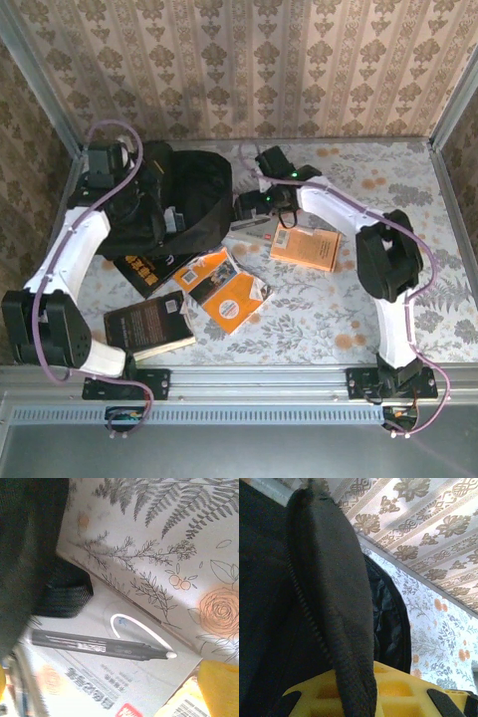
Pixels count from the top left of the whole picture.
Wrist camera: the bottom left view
* **object width the grey marker pen at 97,645:** 1.3 cm
* **the grey marker pen at 97,645 end-to-end length:** 12.1 cm
